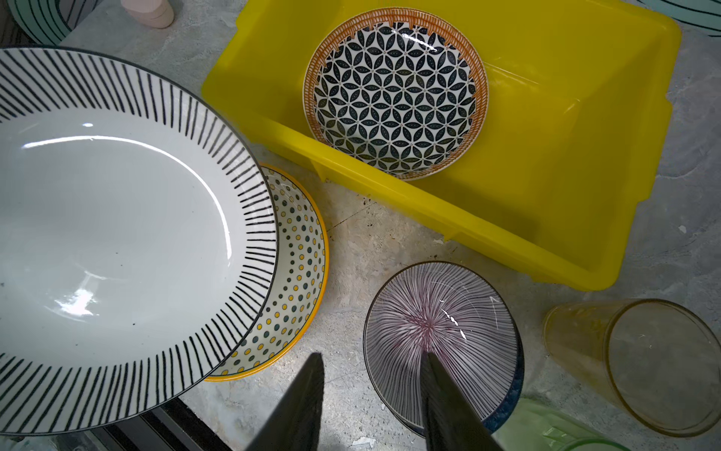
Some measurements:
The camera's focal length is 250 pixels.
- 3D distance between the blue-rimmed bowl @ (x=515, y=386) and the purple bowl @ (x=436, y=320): 0.07 meters.
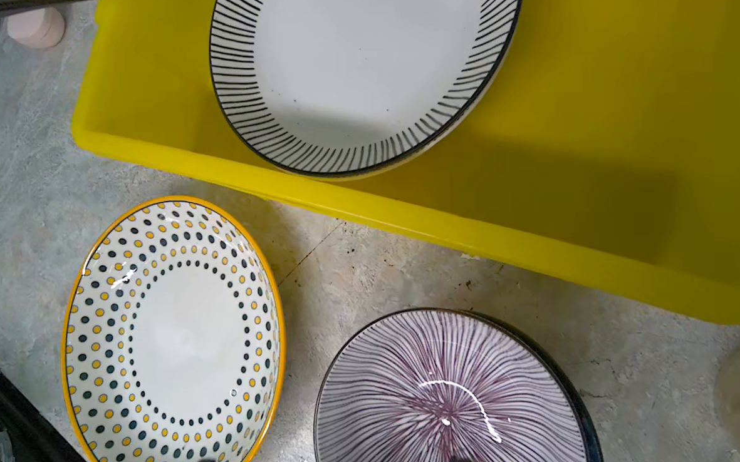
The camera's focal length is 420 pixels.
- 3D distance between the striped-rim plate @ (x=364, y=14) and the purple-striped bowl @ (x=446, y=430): 0.25 meters.
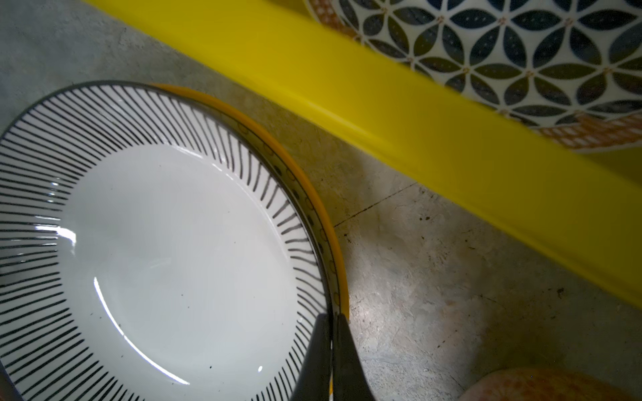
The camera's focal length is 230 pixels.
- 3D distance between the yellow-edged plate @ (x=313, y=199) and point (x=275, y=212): 0.02 meters.
